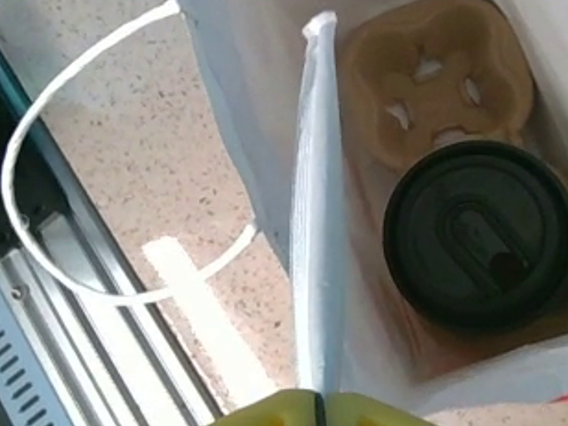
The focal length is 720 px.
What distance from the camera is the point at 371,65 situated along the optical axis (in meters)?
0.449

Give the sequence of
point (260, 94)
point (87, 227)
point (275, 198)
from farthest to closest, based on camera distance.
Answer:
point (87, 227), point (260, 94), point (275, 198)

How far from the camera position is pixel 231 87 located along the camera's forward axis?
24.3 centimetres

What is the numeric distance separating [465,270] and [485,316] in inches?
0.86

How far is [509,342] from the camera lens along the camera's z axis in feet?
1.085

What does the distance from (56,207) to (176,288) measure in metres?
0.112

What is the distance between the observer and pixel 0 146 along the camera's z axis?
54.5 cm

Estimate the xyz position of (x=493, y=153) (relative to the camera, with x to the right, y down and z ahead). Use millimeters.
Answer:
(97, -27, 329)

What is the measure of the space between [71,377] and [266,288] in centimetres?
15.4

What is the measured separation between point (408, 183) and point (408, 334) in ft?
0.265

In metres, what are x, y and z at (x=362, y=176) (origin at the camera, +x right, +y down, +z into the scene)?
(0.048, -0.023, 0.441)

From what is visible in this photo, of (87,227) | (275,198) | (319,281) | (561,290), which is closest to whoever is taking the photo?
(319,281)

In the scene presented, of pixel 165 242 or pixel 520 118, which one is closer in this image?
pixel 520 118

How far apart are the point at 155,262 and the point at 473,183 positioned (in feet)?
0.853

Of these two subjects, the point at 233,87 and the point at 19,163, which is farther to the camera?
the point at 19,163

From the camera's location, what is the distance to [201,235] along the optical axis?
503 mm

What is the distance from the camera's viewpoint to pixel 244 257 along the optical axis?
1.612 ft

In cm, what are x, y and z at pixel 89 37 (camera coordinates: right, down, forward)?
(-14.9, -13.5, 55.3)

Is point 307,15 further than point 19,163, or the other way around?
point 19,163

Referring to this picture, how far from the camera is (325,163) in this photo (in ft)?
0.414

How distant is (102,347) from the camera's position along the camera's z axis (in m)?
0.513

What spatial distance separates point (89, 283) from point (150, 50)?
175 millimetres

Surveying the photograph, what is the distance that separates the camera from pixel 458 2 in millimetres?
425
